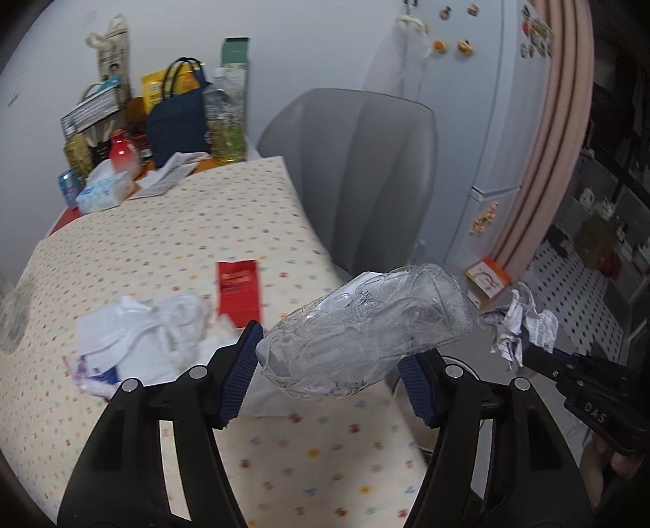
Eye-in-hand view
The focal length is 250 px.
Operator: whats closer to the camera the spot at (x=292, y=108) or the spot at (x=327, y=311)
Answer in JSON.
Robot: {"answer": "spot at (x=327, y=311)"}
Operator: Compute the depth of the spot at (x=334, y=364) in camera coordinates. (in inches) Answer in JSON.
Robot: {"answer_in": 3.1}
Operator: Give me the depth of the spot at (x=287, y=242). (in inches) Answer in JSON.
Robot: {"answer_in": 12.5}
